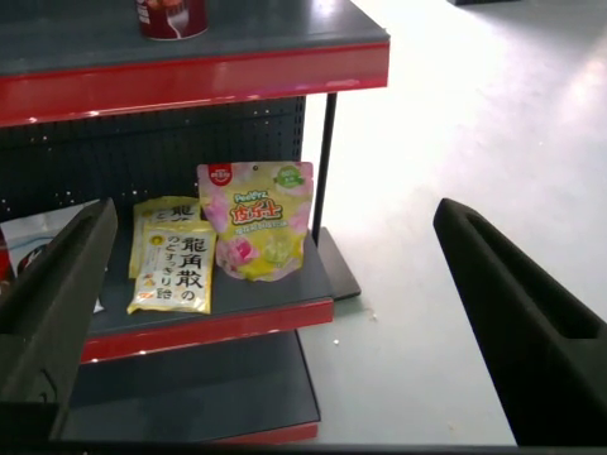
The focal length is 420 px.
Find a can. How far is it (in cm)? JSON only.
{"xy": [173, 24], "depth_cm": 37.4}
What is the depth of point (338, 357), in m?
1.213
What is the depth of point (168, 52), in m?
0.366
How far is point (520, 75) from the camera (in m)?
2.288
